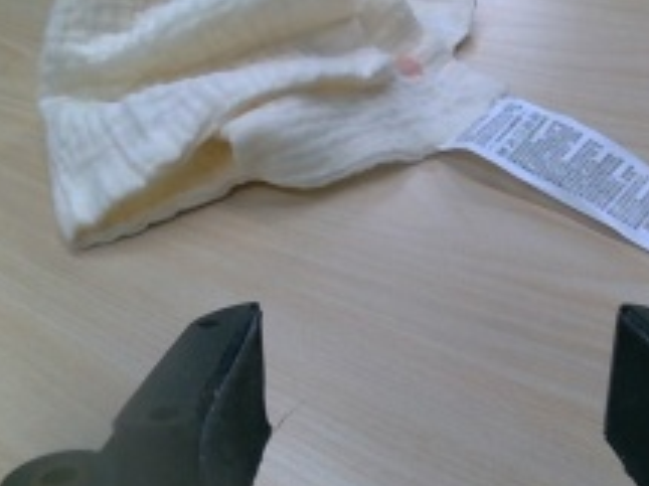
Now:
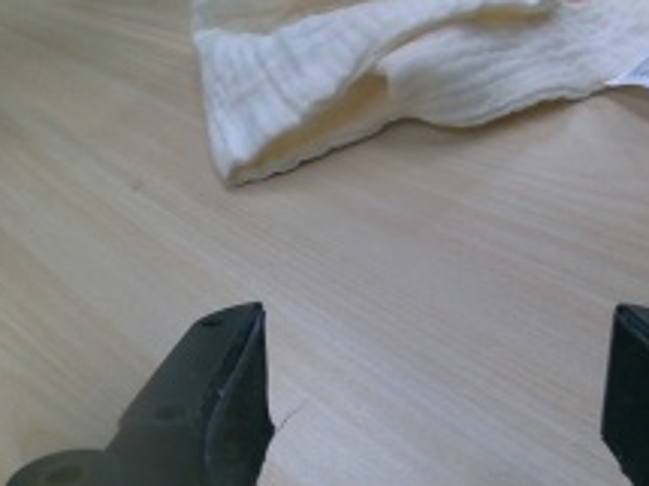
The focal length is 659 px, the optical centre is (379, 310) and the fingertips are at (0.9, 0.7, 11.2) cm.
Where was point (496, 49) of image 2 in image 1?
[335, 117]
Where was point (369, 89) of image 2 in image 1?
[214, 153]
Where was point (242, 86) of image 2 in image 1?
[88, 151]
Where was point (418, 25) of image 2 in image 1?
[259, 94]
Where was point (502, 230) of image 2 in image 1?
[343, 283]
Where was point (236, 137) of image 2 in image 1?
[81, 201]
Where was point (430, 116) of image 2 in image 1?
[275, 179]
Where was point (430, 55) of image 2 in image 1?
[271, 122]
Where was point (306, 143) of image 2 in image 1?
[153, 206]
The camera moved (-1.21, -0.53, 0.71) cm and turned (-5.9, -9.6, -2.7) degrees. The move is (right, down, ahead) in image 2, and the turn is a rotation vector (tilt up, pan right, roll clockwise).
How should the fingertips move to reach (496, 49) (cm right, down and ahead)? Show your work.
Match in image 1: (335, 117)
Lens distortion: small
Without the rotation = (335, 117) rotated by (5.9, 9.6, 2.7) degrees = (457, 40)
Disparity in x = 457 - 496 = -39 px
Pixels from centre = 457 - 379 = 78 px
Depth = (focal length * move right - pixels from centre * move ahead) / disparity = (659 * (-1.21) - 78 * 0.71) / (-39) = (-797.39 - 55.38) / (-39) = -852.77 / (-39) = 21.9 cm
Right of the camera = (x - centre x) * depth / focal length = (496 - 379) * 21.9 / 659 = 3.9 cm
Down from the camera = (y - centre y) * depth / focal length = (49 - 310) * 21.9 / 659 = -8.7 cm
From the fingertips = (right, down, depth) - fingertips = (3.9, -8.7, 21.9) - (0.9, 0.7, 11.2) = (3.0, -9.4, 10.7) cm
Between the fingers? no
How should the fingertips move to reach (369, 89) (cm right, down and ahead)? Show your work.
Match in image 1: (214, 153)
Lens distortion: small
Without the rotation = (214, 153) rotated by (5.9, 9.6, 2.7) degrees = (334, 79)
Disparity in x = 334 - 369 = -35 px
Pixels from centre = 334 - 379 = -45 px
Depth = (focal length * move right - pixels from centre * move ahead) / disparity = (659 * (-1.21) - (-45) * 0.71) / (-35) = (-797.39 - (-31.95)) / (-35) = -765.44 / (-35) = 21.9 cm
Right of the camera = (x - centre x) * depth / focal length = (369 - 379) * 21.9 / 659 = -0.3 cm
Down from the camera = (y - centre y) * depth / focal length = (89 - 310) * 21.9 / 659 = -7.3 cm
From the fingertips = (right, down, depth) - fingertips = (-0.3, -7.3, 21.9) - (0.9, 0.7, 11.2) = (-1.2, -8.0, 10.7) cm
Between the fingers? no
